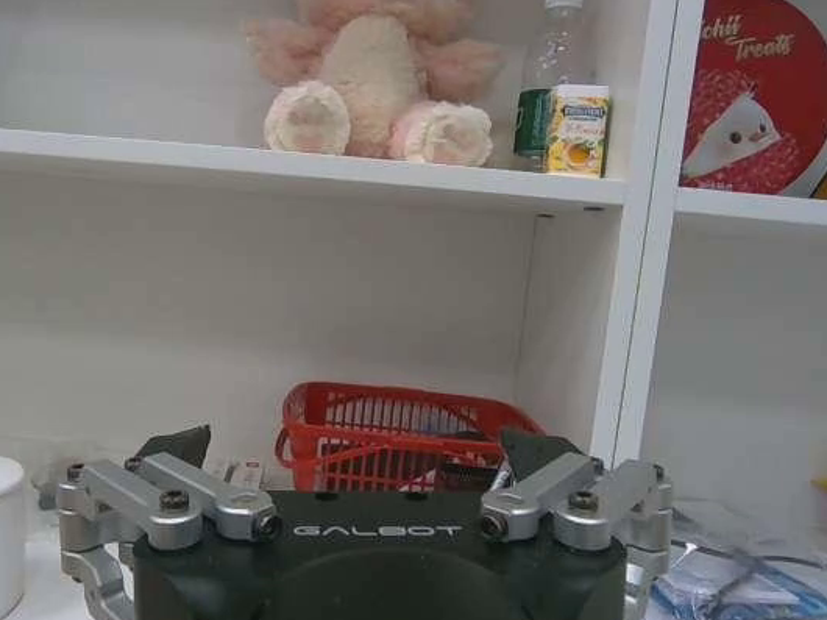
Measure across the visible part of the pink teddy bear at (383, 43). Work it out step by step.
True size ≈ 23.9 cm
Edges: (246, 32), (498, 53)
Size in the image = √((498 - 246)² + (53 - 32)²) = 253 px
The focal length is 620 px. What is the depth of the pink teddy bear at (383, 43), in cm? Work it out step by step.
Distance from the camera = focal length × true size / size in the image = 620 × 23.9 / 253 = 58.6 cm
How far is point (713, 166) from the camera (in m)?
0.599
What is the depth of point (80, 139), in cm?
46.8
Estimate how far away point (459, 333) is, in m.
0.701
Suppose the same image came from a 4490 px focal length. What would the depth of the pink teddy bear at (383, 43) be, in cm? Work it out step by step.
Distance from the camera = focal length × true size / size in the image = 4490 × 23.9 / 253 = 424.2 cm
